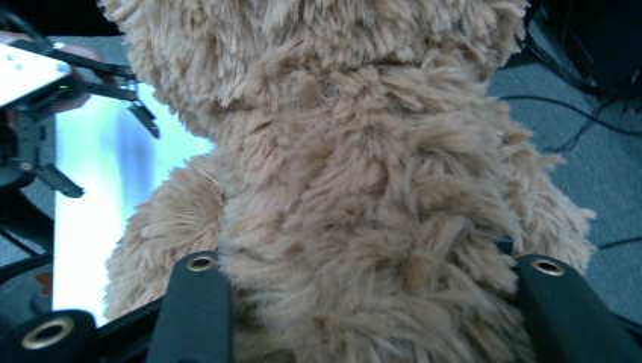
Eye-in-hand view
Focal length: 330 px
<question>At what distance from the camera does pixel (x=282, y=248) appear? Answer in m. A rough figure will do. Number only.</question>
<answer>0.07</answer>
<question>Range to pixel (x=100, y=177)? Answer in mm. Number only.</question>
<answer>437</answer>
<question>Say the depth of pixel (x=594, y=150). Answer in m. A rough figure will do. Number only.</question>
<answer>1.30</answer>
